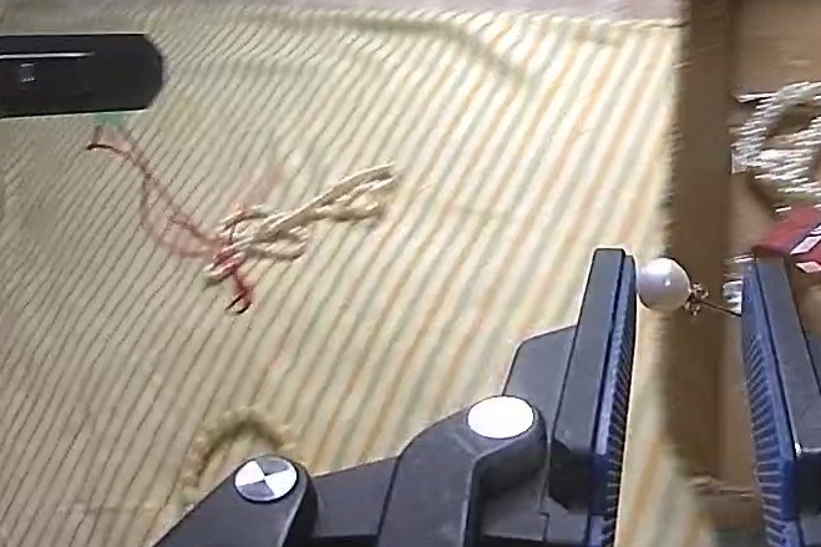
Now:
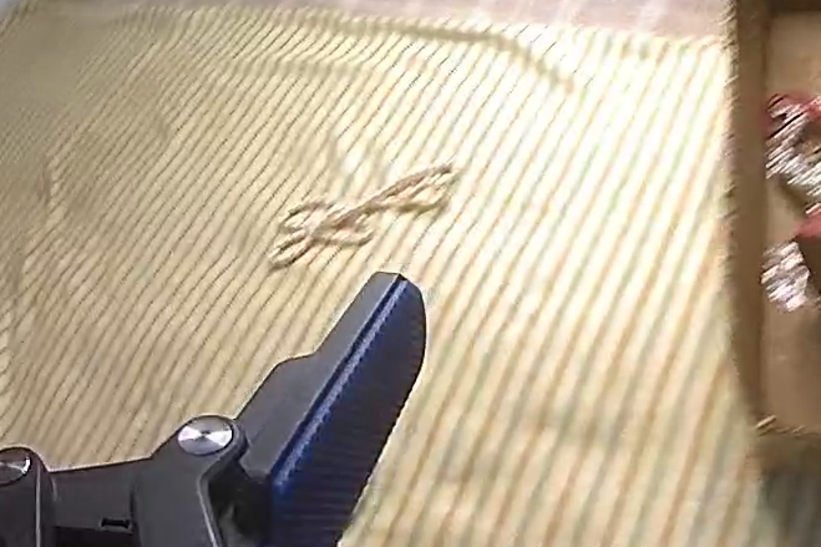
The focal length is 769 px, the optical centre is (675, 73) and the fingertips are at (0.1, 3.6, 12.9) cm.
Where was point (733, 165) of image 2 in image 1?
[678, 164]
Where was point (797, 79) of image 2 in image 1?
[770, 62]
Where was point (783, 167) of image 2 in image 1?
[752, 162]
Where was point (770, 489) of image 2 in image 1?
[727, 542]
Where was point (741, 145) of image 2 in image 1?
[689, 141]
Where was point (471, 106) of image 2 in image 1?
[415, 103]
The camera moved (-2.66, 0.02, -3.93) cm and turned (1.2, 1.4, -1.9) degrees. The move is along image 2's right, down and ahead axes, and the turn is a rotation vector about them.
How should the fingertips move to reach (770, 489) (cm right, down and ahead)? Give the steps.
Match in image 1: (727, 542)
Lens distortion: too large to triangulate
Estimated depth ≈ 23.4 cm
Right of the camera ≈ 3.2 cm
Down from the camera ≈ 14.2 cm
From the fingertips = (right, down, depth) - fingertips = (3.2, 14.2, 23.4) - (0.1, 3.6, 12.9) = (3.1, 10.6, 10.5) cm
Between the fingers? no
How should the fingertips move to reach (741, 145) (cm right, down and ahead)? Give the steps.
Match in image 1: (689, 141)
Lens distortion: small
Corrected for the turn = (689, 141) rotated by (-1.2, -1.4, 1.9) degrees = (668, 157)
Parallax in x = 668 - 741 = -73 px
Pixels from centre = 668 - 675 = -7 px
Depth = (focal length · move right - pixels from centre · move ahead) / parallax = (769 · (-2.66) - (-7) · (-3.93)) / (-73) = (-2045.54 - 27.51) / (-73) = -2073.05 / (-73) = 28.4 cm
Right of the camera = (x - centre x) · depth / focal length = (741 - 675) · 28.4 / 769 = 2.4 cm
Down from the camera = (y - centre y) · depth / focal length = (145 - 73) · 28.4 / 769 = 2.7 cm
From the fingertips = (right, down, depth) - fingertips = (2.4, 2.7, 28.4) - (0.1, 3.6, 12.9) = (2.3, -0.9, 15.5) cm
Between the fingers? no
